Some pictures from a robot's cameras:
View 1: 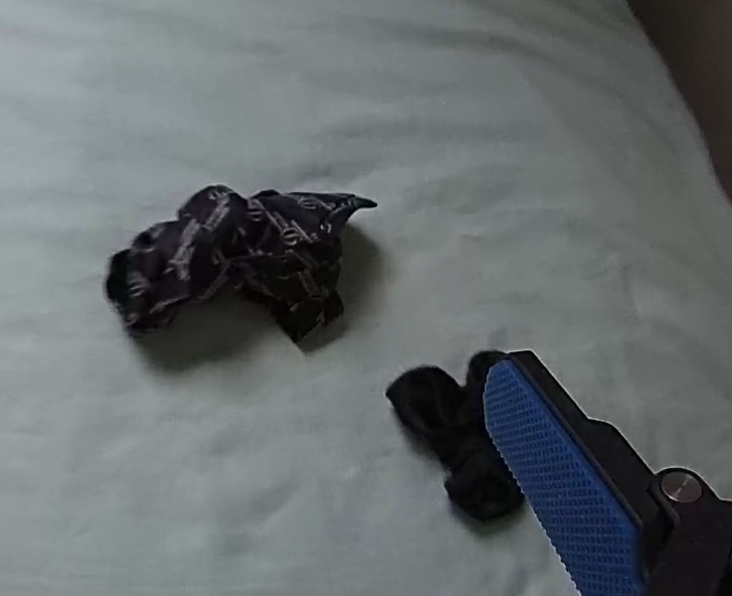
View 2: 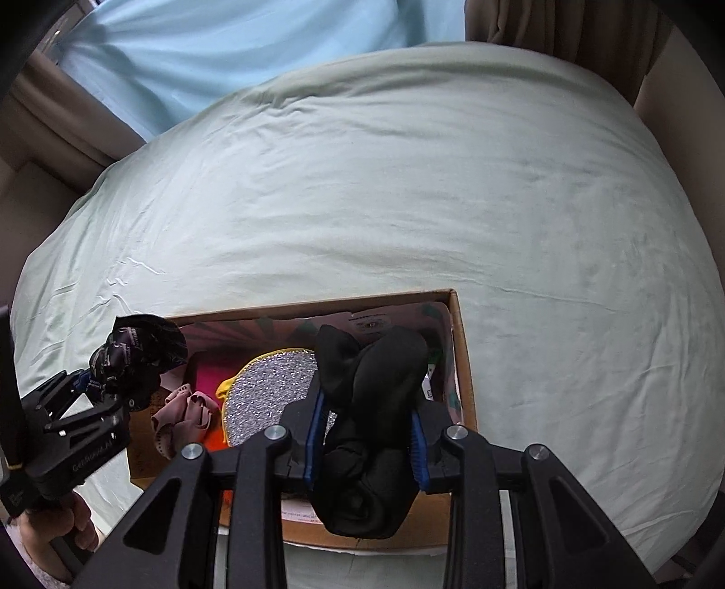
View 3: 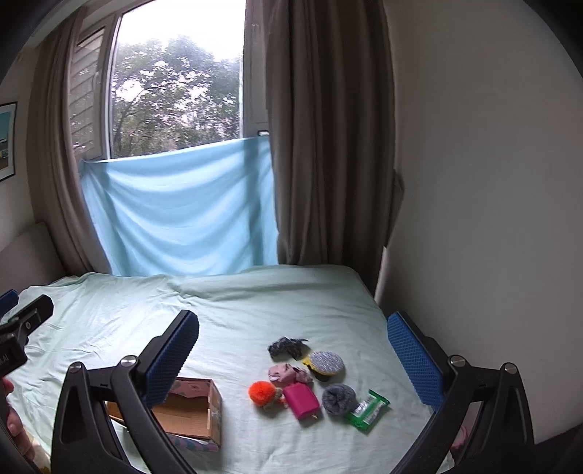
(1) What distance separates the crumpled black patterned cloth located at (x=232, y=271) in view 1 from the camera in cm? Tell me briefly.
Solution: Roughly 27.3 cm from the viewpoint.
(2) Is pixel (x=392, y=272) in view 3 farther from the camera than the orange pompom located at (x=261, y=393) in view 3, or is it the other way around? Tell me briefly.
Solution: Farther: pixel (x=392, y=272) in view 3
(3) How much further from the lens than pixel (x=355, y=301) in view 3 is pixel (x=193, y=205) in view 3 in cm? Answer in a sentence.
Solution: Pixel (x=193, y=205) in view 3 sits 25.1 cm further back.
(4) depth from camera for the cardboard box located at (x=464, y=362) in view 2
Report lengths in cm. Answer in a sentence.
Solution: It's 14.6 cm away.
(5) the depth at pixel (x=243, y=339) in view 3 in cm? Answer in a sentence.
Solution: It's 68.1 cm away.
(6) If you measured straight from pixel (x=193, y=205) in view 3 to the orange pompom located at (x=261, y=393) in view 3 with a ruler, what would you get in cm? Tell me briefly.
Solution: roughly 95.3 cm
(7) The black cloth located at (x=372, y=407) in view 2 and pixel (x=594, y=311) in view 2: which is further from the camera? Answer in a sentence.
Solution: Pixel (x=594, y=311) in view 2 is further away.
